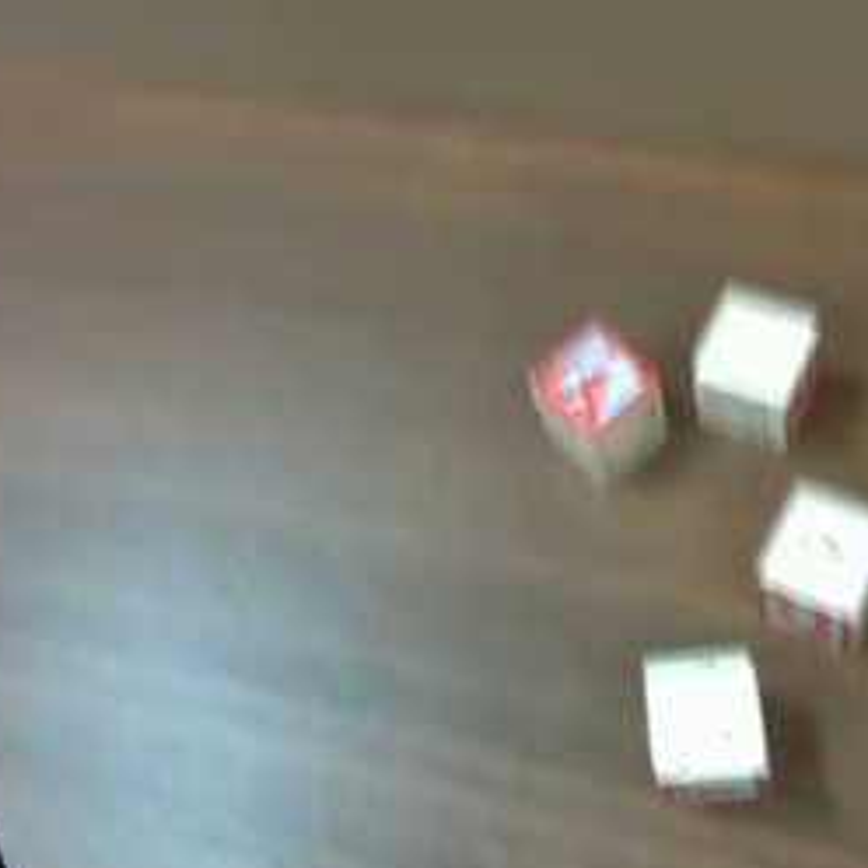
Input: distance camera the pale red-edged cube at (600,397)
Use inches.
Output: Close to 13.8 in.
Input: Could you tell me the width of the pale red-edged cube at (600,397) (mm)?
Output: It's about 45 mm across.
